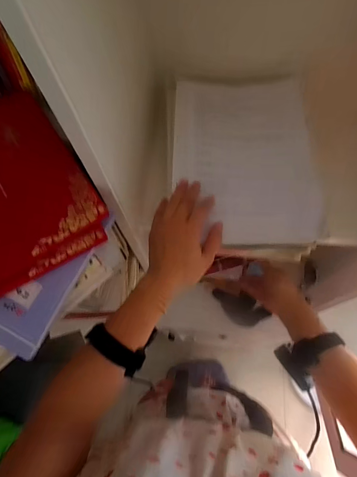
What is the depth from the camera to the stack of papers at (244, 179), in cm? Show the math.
Opposite edges: (251, 84), (251, 256)
Real span parallel to the image plane ≈ 26.4 cm
Apparent span = 256 - 84 = 172 px
Focal length ≈ 270 px
Distance from the camera = focal length · real span / apparent span = 270 · 26.4 / 172 = 41.4 cm
